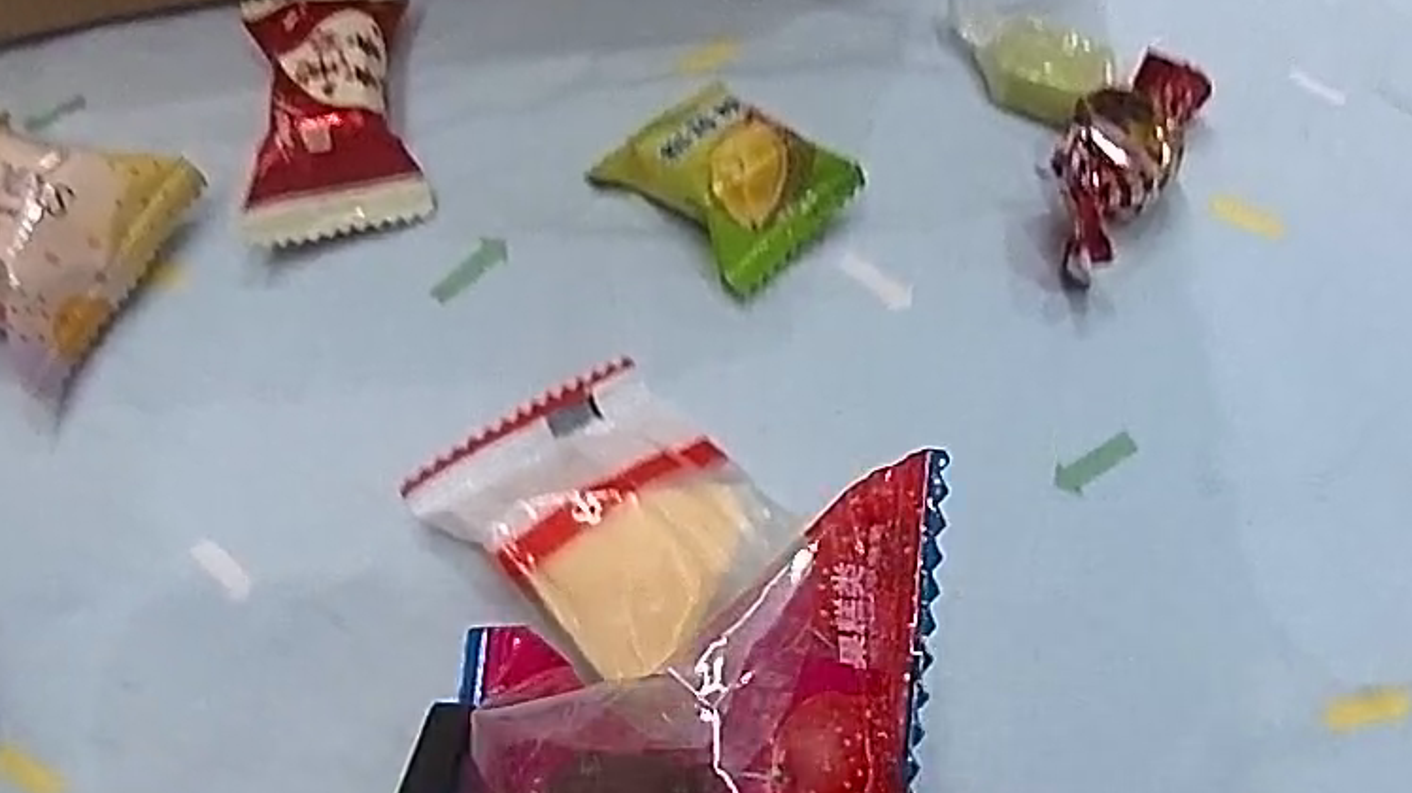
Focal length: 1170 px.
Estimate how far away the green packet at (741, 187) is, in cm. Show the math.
True size ~ 3.5 cm
Opposite edges: (655, 120), (810, 241)
Apparent size = sqrt((810 - 655)**2 + (241 - 120)**2) = 197 px
Distance = focal length * true size / apparent size = 1170 * 3.5 / 197 = 20.8 cm
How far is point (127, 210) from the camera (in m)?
0.191
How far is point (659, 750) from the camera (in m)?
0.094
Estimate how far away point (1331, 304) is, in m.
0.189
